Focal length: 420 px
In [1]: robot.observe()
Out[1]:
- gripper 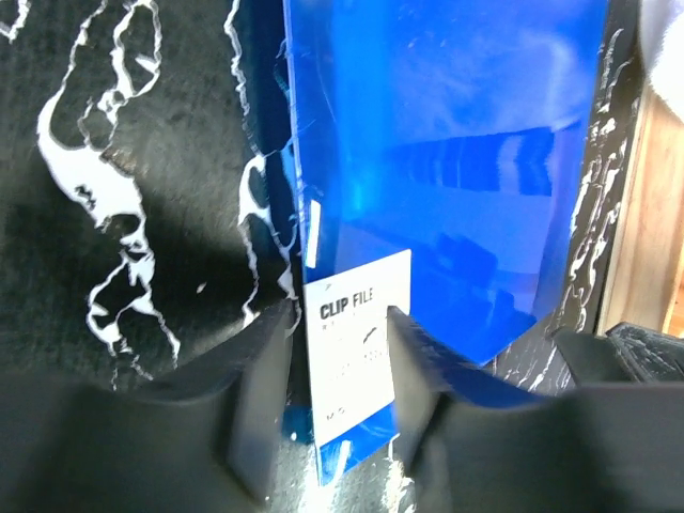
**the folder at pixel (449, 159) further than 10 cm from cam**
yes

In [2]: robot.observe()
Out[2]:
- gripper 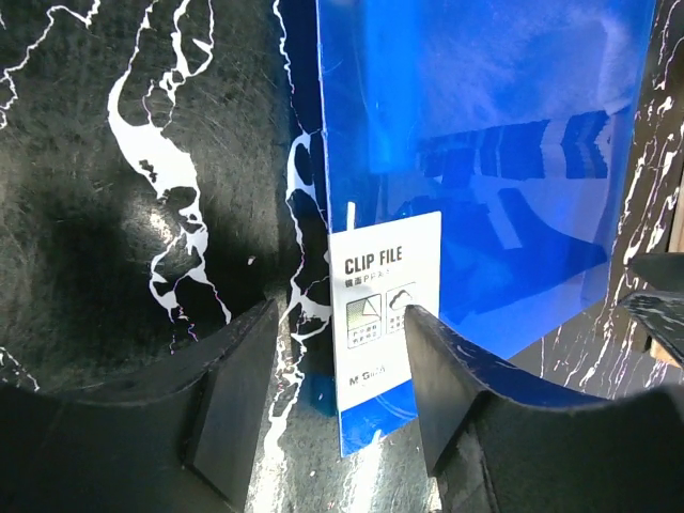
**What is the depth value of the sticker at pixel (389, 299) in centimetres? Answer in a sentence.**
I'd say 16.3 cm.

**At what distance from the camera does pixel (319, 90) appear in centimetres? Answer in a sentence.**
I'd say 14.2 cm.

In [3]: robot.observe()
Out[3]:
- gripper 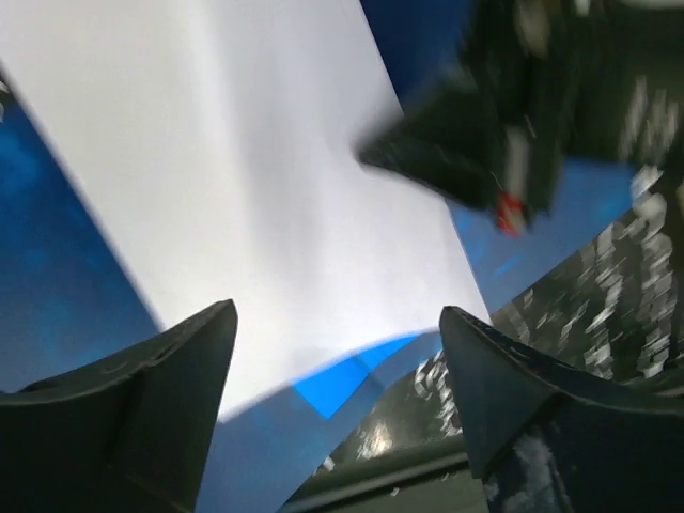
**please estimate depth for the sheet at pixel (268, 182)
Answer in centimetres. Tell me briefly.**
Close to 27.9 cm.

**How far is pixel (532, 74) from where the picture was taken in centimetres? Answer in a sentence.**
Its depth is about 15.5 cm.

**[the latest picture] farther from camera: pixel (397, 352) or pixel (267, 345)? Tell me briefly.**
Probably pixel (397, 352).

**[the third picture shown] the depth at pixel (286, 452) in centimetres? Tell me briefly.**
Maybe 34.9 cm.

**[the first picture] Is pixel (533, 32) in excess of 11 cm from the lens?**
yes

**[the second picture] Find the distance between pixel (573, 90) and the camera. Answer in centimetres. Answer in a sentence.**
Its depth is about 22.3 cm.

